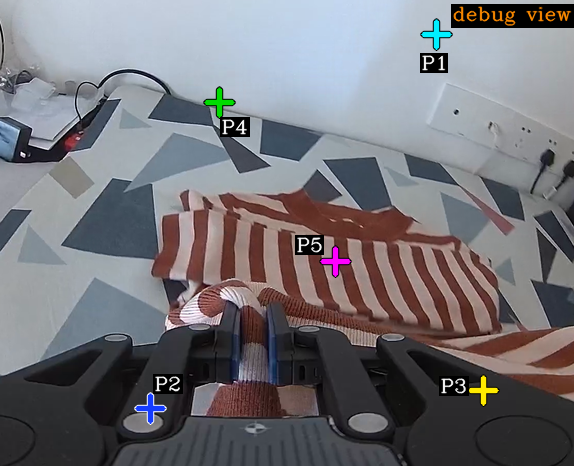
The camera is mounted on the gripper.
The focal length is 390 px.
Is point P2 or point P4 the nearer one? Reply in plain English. Between point P2 and point P4, the lens is nearest to point P2.
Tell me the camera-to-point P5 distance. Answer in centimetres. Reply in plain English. In this image, the depth of point P5 is roughly 40.4 centimetres.
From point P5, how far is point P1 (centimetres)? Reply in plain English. The segment joining point P5 and point P1 has a length of 44.9 centimetres.
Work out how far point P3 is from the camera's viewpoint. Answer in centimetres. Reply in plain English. Point P3 lies at roughly 6.8 centimetres from the camera.
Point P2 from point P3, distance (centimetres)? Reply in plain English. Measured in 3D, the distance from point P2 to point P3 is 6.6 centimetres.
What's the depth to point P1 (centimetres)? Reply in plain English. The distance from the camera to point P1 is 55.7 centimetres.
